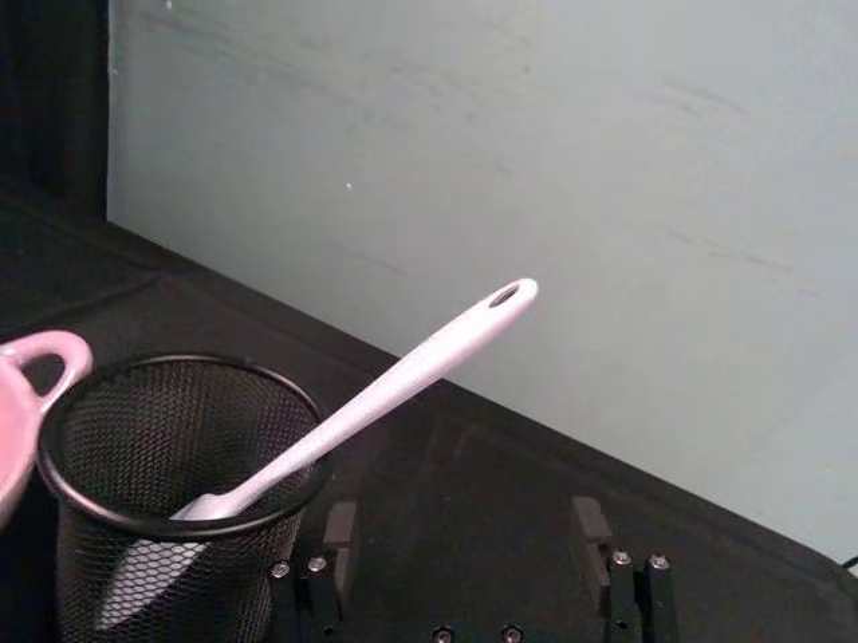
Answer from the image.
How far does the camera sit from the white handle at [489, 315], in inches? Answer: The camera is 6.4in from the white handle at [489, 315].
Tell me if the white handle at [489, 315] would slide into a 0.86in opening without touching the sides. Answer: yes
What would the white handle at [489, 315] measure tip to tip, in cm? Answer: Somewhere around 12.8cm.
